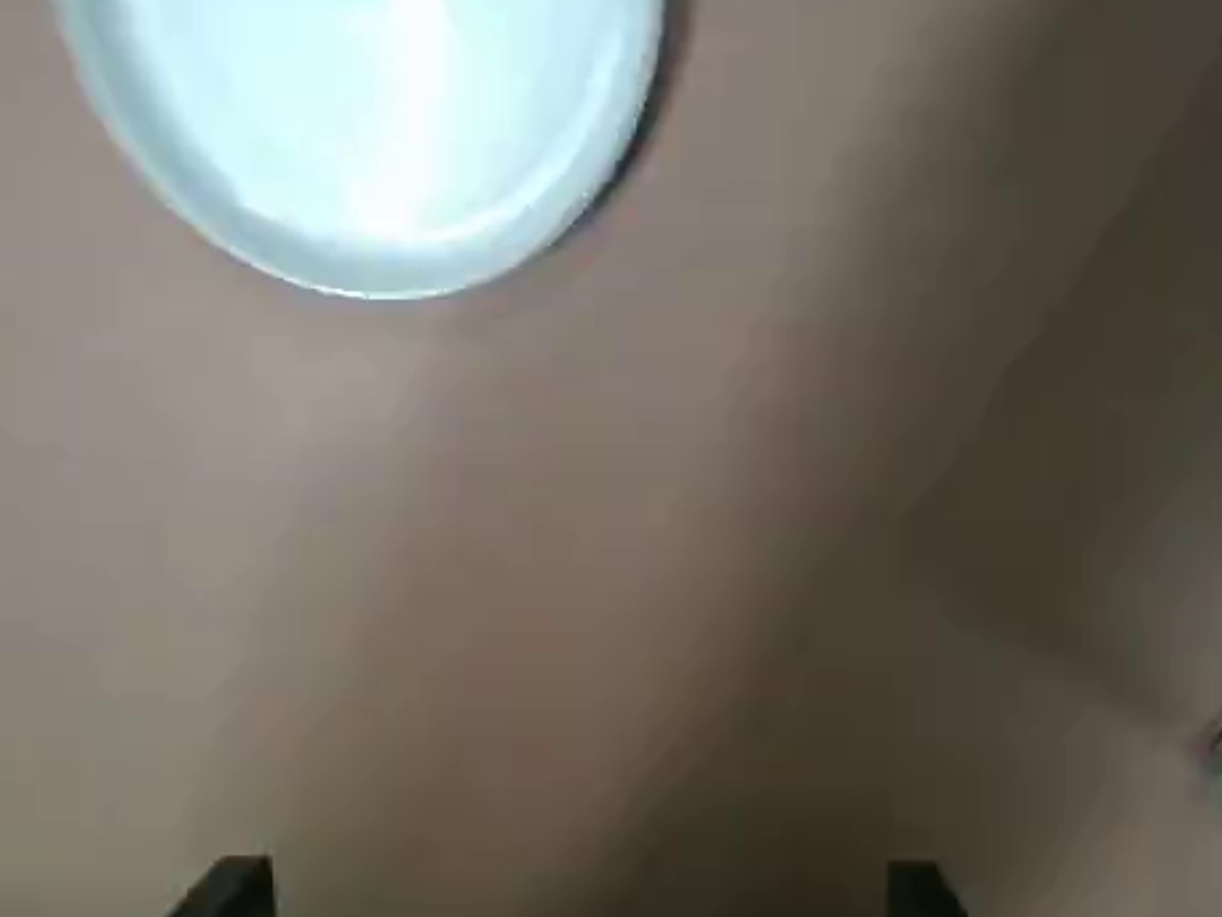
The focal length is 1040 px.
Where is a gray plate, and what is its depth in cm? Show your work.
Pixel: (359, 73)
Edge pixels: (86, 90), (656, 90)
Span in pixels = 656 − 86 = 570 px
Real span ≈ 18.3 cm
Distance = focal length × real span / span in pixels = 1040 × 18.3 / 570 = 33.4 cm
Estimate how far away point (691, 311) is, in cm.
35.0
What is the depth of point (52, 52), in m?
0.339
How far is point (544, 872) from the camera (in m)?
0.470
